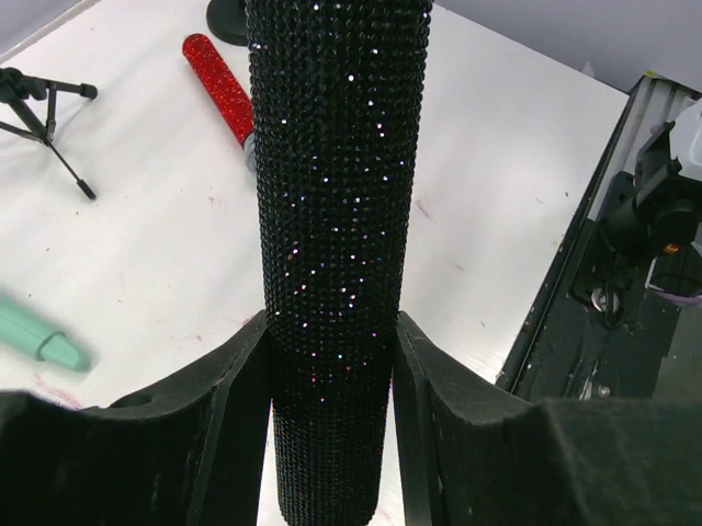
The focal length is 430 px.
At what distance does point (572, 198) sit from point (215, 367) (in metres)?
0.532

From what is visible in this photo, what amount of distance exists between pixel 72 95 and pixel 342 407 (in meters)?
0.590

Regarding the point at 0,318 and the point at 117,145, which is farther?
the point at 117,145

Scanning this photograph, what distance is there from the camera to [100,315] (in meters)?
0.414

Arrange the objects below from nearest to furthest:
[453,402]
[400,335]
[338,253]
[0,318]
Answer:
[453,402], [338,253], [400,335], [0,318]

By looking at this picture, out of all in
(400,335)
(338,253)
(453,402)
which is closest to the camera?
(453,402)

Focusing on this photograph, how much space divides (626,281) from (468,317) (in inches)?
7.35

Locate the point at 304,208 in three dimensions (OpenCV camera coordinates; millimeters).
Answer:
(-11, -13, 94)

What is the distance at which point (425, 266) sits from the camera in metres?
0.466

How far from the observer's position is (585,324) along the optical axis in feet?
1.482

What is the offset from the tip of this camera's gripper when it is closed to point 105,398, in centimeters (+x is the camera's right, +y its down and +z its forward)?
(-21.7, 9.9, 23.4)

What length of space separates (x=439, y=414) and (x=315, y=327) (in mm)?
46

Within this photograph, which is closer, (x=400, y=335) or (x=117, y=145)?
(x=400, y=335)

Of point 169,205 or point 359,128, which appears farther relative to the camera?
point 169,205

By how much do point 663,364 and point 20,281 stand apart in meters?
0.657

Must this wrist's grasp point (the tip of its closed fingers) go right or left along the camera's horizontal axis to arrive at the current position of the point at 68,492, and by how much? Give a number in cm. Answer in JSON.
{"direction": "left", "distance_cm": 2.4}

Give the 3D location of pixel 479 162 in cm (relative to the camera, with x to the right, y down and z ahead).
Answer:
(15.7, -13.2, 53.4)

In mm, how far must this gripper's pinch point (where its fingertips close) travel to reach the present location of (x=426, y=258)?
334

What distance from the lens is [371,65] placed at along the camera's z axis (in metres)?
0.082

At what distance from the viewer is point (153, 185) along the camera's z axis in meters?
0.481

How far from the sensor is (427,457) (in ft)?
0.257

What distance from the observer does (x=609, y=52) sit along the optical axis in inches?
24.77

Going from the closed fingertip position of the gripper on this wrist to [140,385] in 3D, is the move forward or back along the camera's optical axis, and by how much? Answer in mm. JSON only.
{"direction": "forward", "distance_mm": 242}

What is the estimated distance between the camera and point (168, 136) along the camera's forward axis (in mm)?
511

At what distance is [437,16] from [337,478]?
0.696 m

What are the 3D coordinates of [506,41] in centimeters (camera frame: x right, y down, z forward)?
(22.8, -34.1, 63.8)

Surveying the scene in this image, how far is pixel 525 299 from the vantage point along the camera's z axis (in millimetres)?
460
